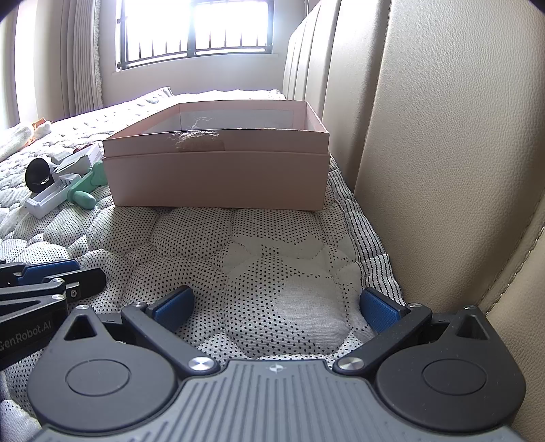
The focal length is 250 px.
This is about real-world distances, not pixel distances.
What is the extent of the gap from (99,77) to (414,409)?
267.2cm

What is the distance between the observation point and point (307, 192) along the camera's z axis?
20.6 cm

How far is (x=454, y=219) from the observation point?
0.343ft

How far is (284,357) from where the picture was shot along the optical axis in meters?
0.11

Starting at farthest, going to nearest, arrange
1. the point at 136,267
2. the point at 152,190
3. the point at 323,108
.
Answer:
the point at 323,108, the point at 152,190, the point at 136,267

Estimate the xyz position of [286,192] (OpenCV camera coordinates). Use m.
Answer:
(0.008, -0.029, 0.206)

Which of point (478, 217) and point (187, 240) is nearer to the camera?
point (478, 217)

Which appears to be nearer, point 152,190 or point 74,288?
point 74,288

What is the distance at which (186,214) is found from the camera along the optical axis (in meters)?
0.21

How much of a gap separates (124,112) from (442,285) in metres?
1.01

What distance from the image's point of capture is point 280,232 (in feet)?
0.63

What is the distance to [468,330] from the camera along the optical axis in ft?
0.22

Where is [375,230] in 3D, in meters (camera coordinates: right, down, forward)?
(0.082, 0.001, 0.199)

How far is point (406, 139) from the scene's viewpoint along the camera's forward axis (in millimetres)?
152

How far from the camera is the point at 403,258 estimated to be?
0.15m

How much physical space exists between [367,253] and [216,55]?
2172 millimetres

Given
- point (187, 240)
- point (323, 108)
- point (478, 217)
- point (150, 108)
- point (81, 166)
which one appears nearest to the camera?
point (478, 217)

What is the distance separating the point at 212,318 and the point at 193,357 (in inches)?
2.91

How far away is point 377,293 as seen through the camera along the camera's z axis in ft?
0.40

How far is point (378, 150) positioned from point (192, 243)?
0.17 m

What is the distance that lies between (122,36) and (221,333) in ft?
8.57

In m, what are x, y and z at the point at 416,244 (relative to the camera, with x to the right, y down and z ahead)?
(0.086, 0.010, 0.139)

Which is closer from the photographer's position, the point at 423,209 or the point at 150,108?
the point at 423,209
